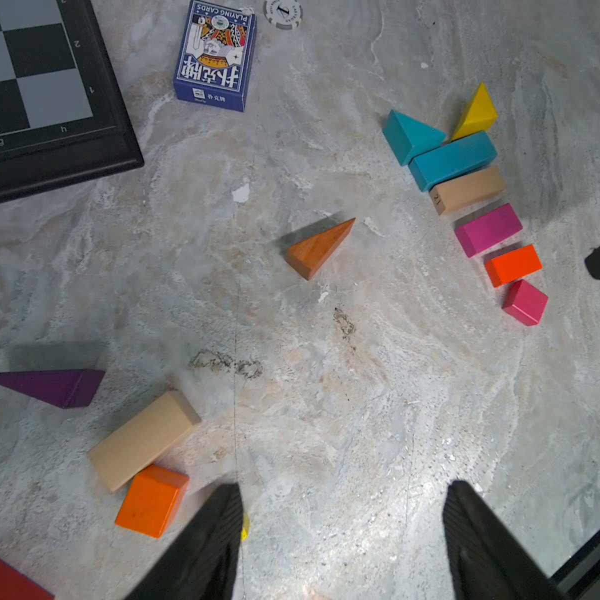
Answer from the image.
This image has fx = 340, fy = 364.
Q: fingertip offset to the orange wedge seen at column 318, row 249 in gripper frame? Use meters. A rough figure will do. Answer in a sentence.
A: Move 0.02 m left, 0.00 m up and 0.19 m forward.
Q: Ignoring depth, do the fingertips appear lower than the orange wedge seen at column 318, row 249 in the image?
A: Yes.
